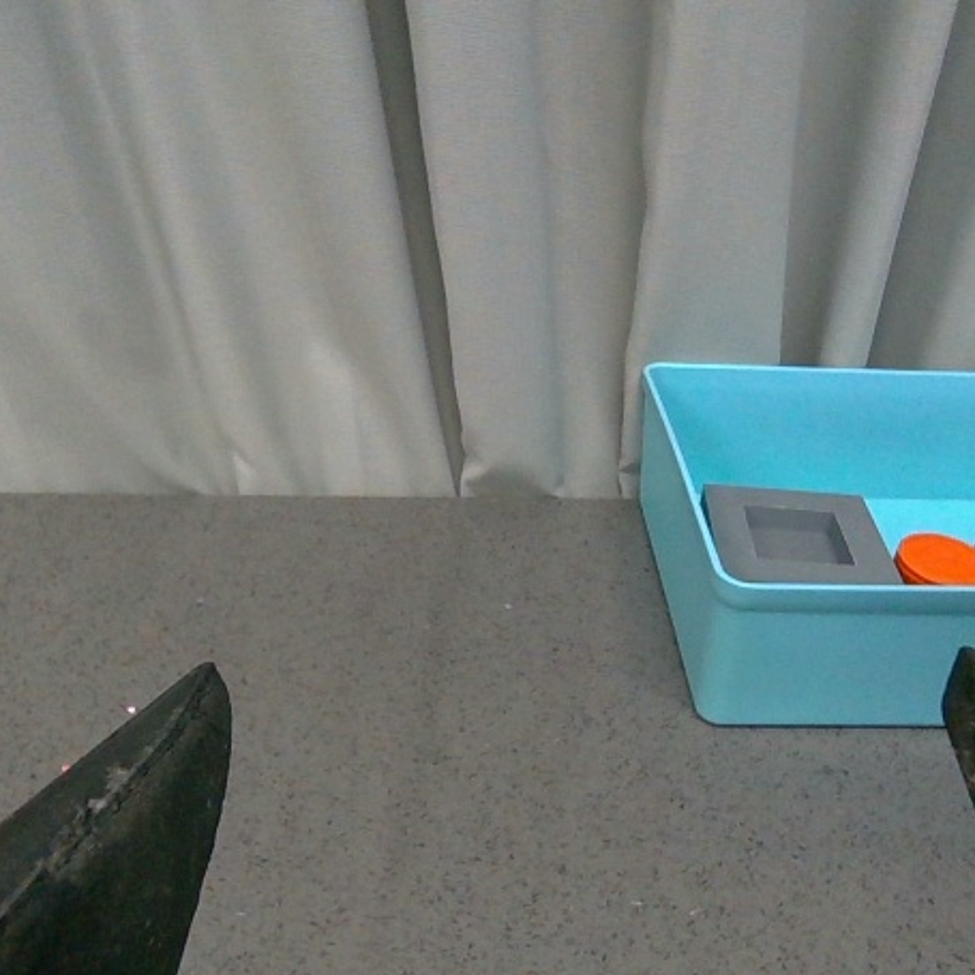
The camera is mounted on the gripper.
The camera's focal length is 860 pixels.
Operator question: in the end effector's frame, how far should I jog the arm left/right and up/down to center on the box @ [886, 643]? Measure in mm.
Go 175 mm right and 183 mm down.
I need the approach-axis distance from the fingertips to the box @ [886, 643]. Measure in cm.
About 24.3 cm.
